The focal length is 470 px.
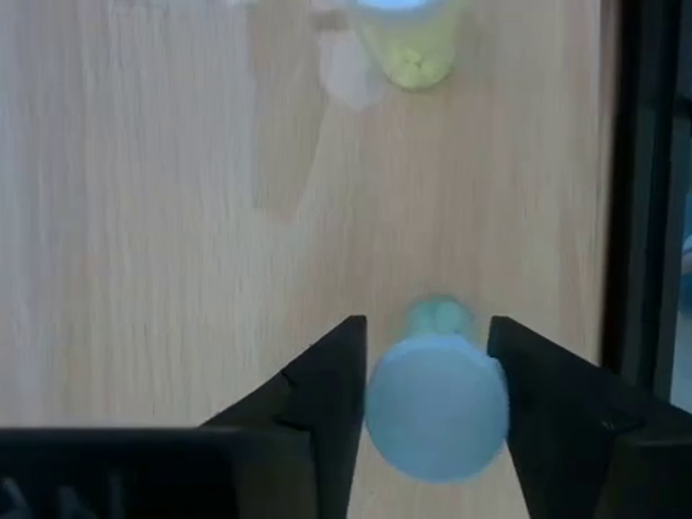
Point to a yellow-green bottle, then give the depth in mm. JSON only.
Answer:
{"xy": [410, 41], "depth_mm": 137}

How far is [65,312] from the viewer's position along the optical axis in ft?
0.563

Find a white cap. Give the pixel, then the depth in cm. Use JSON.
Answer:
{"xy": [434, 415], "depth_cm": 8.6}

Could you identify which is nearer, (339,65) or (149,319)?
(339,65)

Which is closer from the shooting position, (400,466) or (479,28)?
(400,466)

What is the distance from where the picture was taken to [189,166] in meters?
0.157

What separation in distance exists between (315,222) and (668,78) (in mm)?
133

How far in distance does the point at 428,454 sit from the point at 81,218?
5.62 inches

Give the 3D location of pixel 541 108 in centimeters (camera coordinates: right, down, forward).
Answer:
(5.8, -4.4, 13.3)

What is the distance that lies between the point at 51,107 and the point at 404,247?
0.129 meters

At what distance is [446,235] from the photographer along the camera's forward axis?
14.2 cm

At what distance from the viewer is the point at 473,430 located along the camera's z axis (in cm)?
8.4

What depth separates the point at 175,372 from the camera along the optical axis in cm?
16.5

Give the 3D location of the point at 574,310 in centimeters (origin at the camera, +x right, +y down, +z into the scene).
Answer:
(6.9, 1.5, 13.5)

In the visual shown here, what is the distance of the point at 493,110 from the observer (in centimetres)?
13.6

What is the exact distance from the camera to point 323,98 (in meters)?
0.146

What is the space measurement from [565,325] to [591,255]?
22 millimetres

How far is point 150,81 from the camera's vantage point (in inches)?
6.21

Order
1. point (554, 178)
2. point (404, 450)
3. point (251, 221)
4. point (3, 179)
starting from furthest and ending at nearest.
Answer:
point (3, 179) → point (251, 221) → point (554, 178) → point (404, 450)
